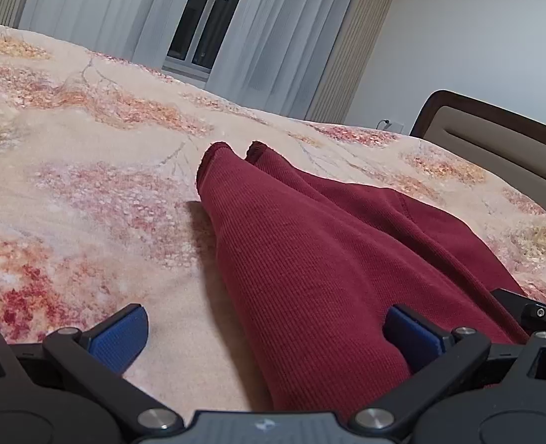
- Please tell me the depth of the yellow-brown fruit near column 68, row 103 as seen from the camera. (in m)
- I don't see a yellow-brown fruit.
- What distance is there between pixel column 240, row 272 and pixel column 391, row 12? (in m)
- 3.30 meters
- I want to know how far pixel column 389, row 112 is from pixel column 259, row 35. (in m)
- 1.14 meters
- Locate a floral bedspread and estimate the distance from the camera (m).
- column 13, row 185, 0.18 meters
